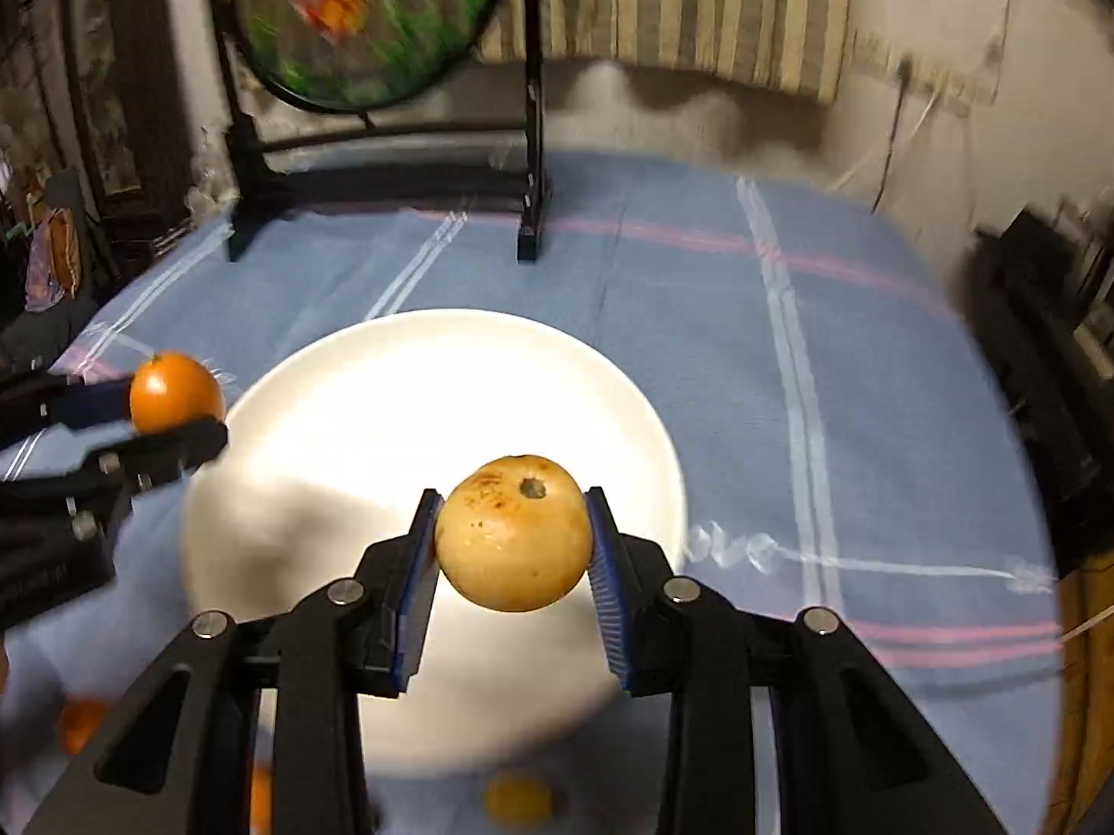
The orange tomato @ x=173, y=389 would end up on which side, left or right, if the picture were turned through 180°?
right

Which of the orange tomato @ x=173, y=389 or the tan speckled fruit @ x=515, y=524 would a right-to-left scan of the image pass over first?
the tan speckled fruit

